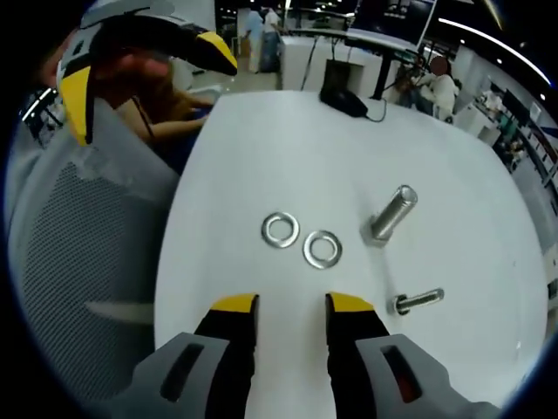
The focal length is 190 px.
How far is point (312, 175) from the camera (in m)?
0.215
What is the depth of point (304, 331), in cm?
12.7
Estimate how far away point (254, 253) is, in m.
0.162
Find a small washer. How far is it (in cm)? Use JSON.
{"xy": [323, 264], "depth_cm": 15.7}
